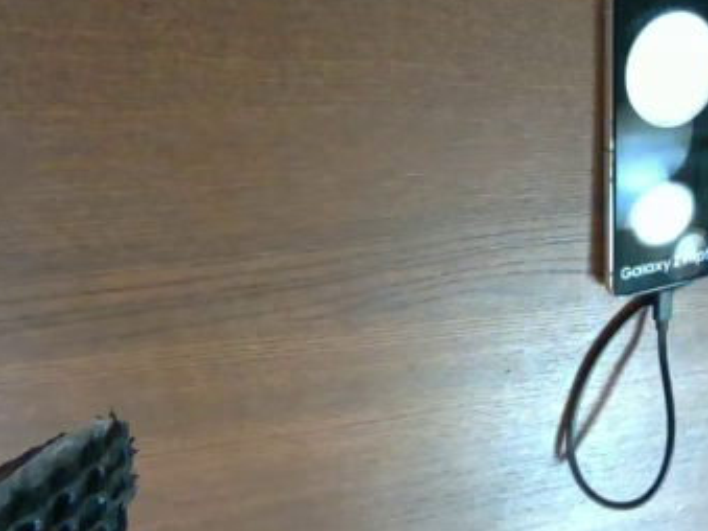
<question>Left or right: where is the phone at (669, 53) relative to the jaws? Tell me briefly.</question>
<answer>Right, as far as I can tell.</answer>
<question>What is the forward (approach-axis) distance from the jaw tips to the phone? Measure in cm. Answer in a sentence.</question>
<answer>It's 26 cm.</answer>
